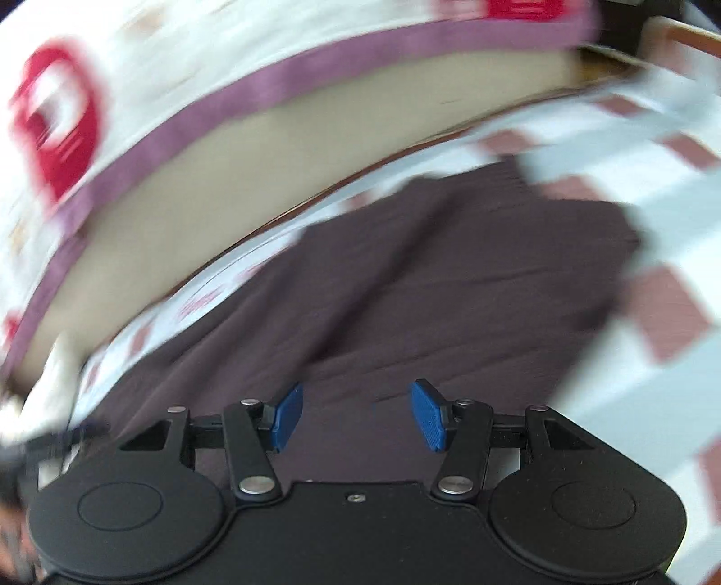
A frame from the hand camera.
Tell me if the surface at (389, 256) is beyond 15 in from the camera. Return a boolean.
False
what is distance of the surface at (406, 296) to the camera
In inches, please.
10.2
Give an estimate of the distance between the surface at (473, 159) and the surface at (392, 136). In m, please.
0.122
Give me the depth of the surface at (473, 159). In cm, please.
33.4
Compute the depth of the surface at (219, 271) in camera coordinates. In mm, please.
446
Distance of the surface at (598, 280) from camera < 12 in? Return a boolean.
True
